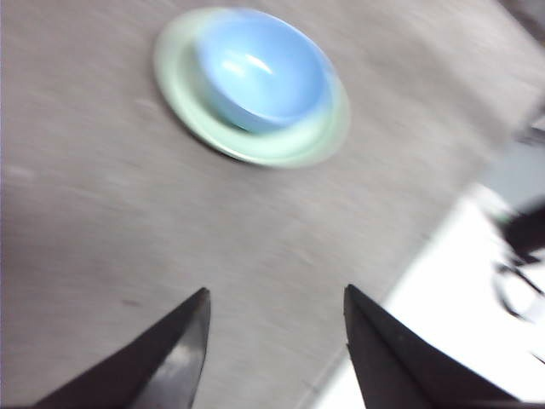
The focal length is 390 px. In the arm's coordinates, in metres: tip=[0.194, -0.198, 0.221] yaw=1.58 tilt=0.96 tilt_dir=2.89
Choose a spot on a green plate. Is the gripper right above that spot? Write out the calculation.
Green plate: at (303, 144)
Where the gripper would land: (189, 382)
Gap right in the image ≈ 0.095 m
Gap up in the image ≈ 0.242 m
Image right, in the arm's axes = (cos(yaw), sin(yaw)) = (cos(1.58), sin(1.58)) = (-0.009, 1.000)
Image up, in the arm's axes = (-sin(yaw), cos(yaw)) = (-1.000, -0.009)
Move = gap right × image right + gap up × image up = 0.095 × (-0.009, 1.000) + 0.242 × (-1.000, -0.009) = (-0.243, 0.093) m
New position = tip + move = (0.194, -0.198) + (-0.243, 0.093) = (-0.049, -0.105) m
Length of the move = √((-0.243)² + 0.093²) = 0.260 m
Lined up (within 0.02 m)? 0.260 ≥ 0.02, so no
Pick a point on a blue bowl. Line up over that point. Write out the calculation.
Blue bowl: at (266, 72)
Where the gripper would land: (189, 382)
Gap right in the image ≈ 0.047 m
Gap up in the image ≈ 0.327 m
Image right, in the arm's axes = (cos(yaw), sin(yaw)) = (cos(1.58), sin(1.58)) = (-0.009, 1.000)
Image up, in the arm's axes = (-sin(yaw), cos(yaw)) = (-1.000, -0.009)
Move = gap right × image right + gap up × image up = 0.047 × (-0.009, 1.000) + 0.327 × (-1.000, -0.009) = (-0.327, 0.044) m
New position = tip + move = (0.194, -0.198) + (-0.327, 0.044) = (-0.133, -0.154) m
Length of the move = √((-0.327)² + 0.044²) = 0.330 m
Lined up already (within 0.02 m)? 0.330 ≥ 0.02, so no
